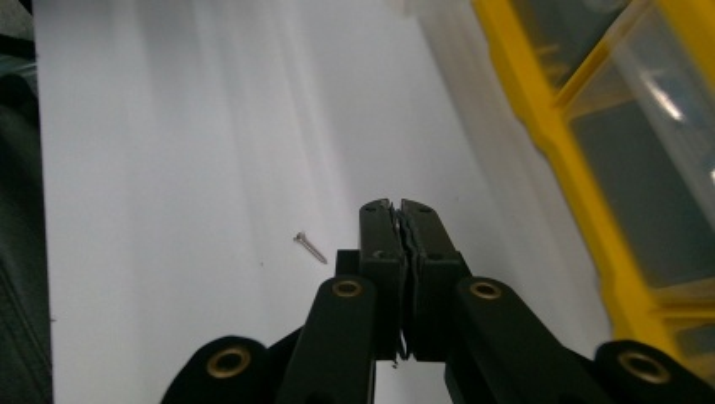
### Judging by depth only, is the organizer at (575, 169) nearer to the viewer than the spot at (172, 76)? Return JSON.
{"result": true}

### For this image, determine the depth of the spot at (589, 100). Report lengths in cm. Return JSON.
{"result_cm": 19.1}

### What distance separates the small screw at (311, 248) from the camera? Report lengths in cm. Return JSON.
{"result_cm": 22.6}

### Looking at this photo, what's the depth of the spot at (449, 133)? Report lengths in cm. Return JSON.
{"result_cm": 24.5}

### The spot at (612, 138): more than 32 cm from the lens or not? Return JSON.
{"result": false}

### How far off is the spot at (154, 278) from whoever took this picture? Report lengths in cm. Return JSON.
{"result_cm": 22.6}

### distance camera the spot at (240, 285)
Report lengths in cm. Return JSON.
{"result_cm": 22.2}

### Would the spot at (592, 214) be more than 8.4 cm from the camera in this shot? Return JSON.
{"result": true}

